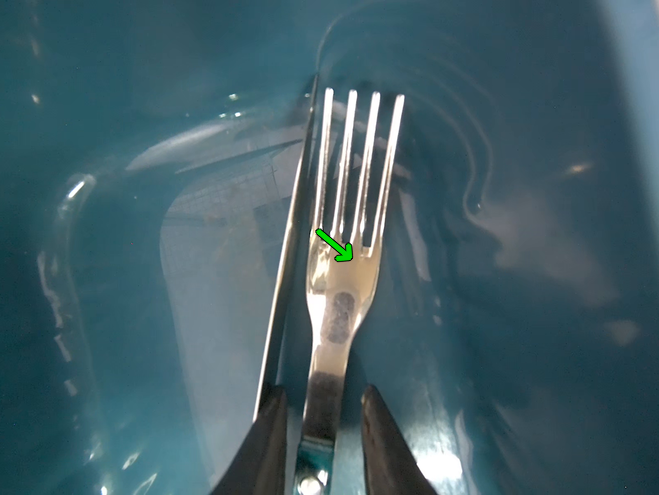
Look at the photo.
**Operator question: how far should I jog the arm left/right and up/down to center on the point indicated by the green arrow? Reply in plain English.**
9 millimetres right and 40 millimetres up should do it.

